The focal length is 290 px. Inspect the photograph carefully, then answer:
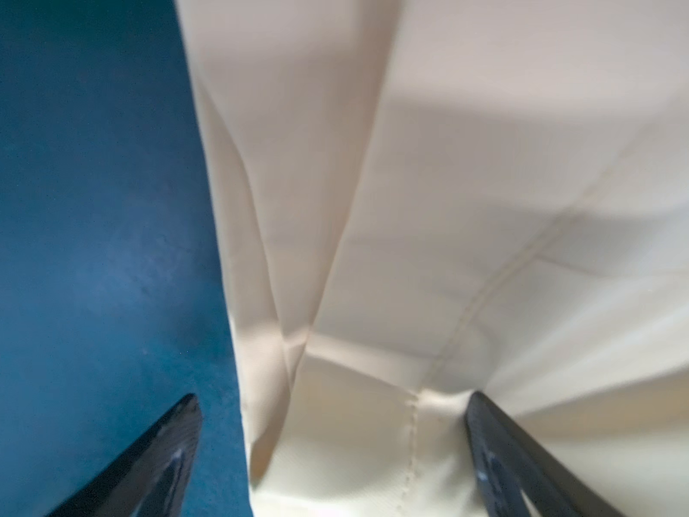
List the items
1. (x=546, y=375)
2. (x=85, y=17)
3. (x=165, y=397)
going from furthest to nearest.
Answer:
1. (x=165, y=397)
2. (x=546, y=375)
3. (x=85, y=17)

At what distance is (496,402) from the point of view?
9.2cm

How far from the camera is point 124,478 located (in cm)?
6.3

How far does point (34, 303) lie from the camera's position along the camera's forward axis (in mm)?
99

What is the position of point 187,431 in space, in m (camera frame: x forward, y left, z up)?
(0.091, 0.050, -0.051)

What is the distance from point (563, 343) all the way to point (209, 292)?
102mm

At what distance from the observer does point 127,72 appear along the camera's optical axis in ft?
0.211

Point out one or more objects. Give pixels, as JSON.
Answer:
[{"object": "pale cloth", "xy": [481, 201]}]

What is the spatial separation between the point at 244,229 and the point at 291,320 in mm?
29

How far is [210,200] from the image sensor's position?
75 mm

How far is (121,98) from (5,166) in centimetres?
4.7

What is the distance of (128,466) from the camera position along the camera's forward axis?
6.6 cm

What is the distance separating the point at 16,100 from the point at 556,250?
0.467 feet

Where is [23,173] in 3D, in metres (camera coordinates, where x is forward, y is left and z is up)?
(0.079, 0.094, 0.023)

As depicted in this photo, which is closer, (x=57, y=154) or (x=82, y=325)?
(x=57, y=154)

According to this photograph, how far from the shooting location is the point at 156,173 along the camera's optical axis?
7.4 centimetres

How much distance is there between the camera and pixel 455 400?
0.298ft
